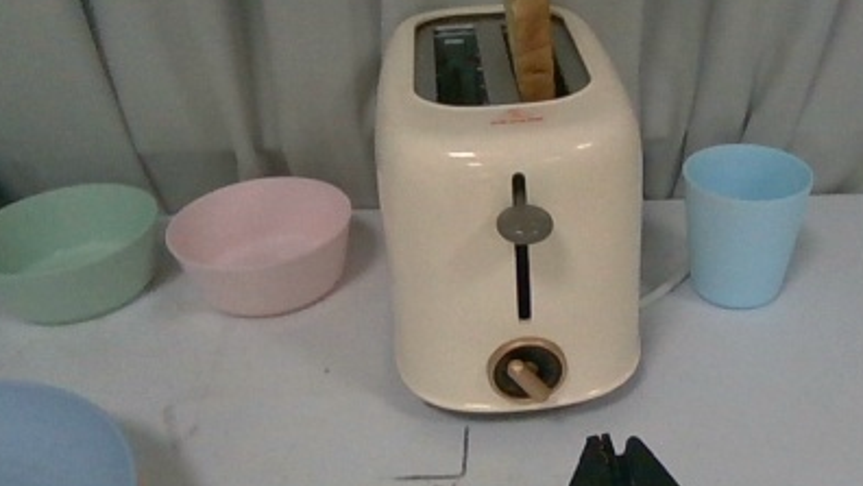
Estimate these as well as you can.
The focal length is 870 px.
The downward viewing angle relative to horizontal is 31 degrees.
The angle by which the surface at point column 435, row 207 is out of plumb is 8 degrees.
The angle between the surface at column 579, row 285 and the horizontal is 87 degrees.
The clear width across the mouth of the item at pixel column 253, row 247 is 11.1 cm.
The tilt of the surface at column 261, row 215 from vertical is 30 degrees.
